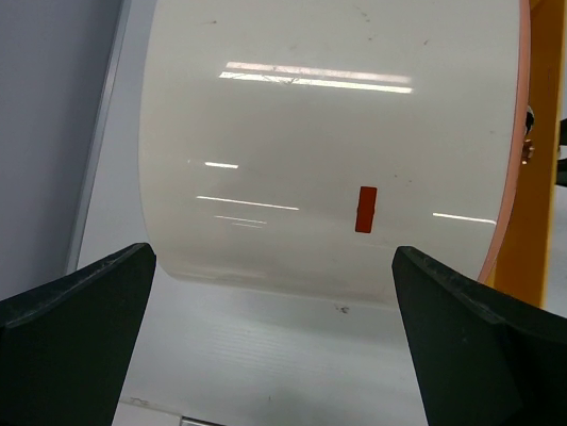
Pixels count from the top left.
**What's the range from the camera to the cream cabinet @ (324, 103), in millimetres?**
177 mm

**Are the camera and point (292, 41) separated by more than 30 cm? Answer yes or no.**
no

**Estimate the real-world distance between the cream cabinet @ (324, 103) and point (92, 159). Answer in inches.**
14.1 in

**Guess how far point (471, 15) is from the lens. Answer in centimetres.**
16.9 cm

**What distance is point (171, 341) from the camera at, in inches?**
17.0 in

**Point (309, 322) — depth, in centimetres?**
41.9 cm

